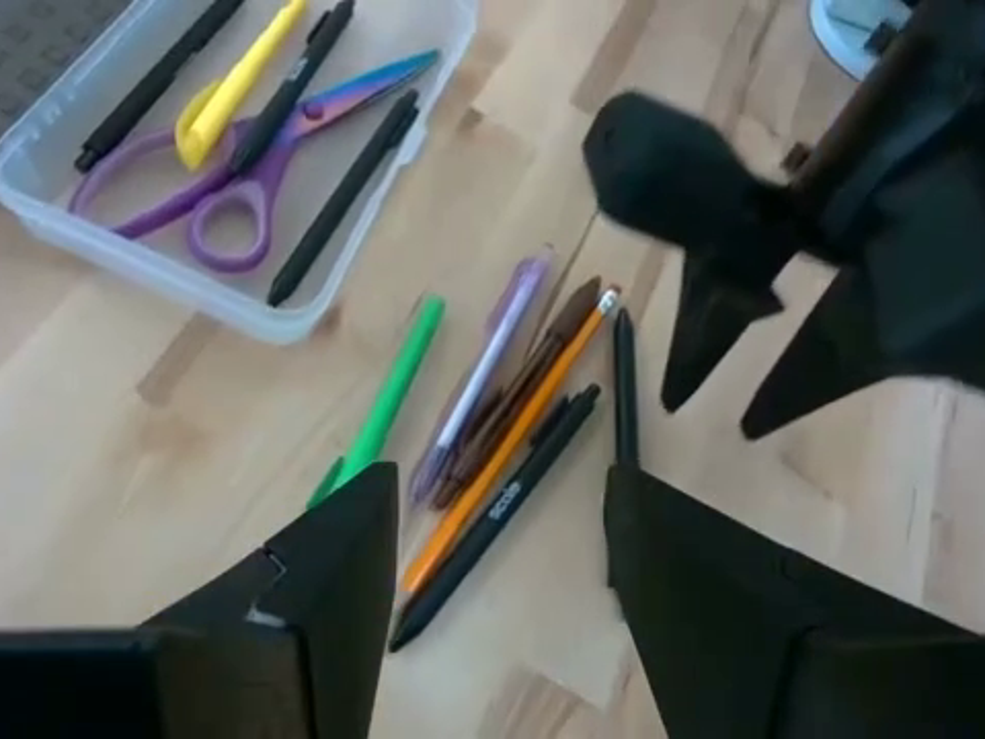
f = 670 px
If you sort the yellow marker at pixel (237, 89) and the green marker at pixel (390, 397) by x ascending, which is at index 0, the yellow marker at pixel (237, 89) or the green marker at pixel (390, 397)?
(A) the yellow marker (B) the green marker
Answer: A
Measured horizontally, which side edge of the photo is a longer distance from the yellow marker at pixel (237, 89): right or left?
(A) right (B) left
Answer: A
